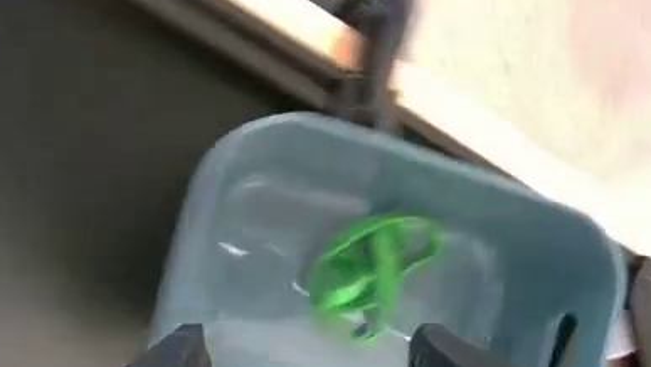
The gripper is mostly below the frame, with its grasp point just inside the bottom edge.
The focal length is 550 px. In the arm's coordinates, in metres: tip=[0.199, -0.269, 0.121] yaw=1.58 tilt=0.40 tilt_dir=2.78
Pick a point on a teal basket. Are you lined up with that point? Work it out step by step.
Teal basket: pixel (305, 172)
Going straight down, the gripper lands at: (248, 312)
Offset right in the picture ≈ 0.021 m
Offset up in the picture ≈ 0.057 m
Picture right, in the arm's axes = (cos(yaw), sin(yaw)) = (cos(1.58), sin(1.58)) = (-0.009, 1.000)
Picture up, in the arm's axes = (-sin(yaw), cos(yaw)) = (-1.000, -0.009)
Move = offset right × picture right + offset up × picture up = 0.021 × (-0.009, 1.000) + 0.057 × (-1.000, -0.009) = (-0.057, 0.020) m
Goal = tip + move = (0.199, -0.269) + (-0.057, 0.020) = (0.142, -0.249) m
Distance to move = √((-0.057)² + 0.020²) = 0.060 m
Lined up (within 0.02 m)? 0.060 ≥ 0.02, so no
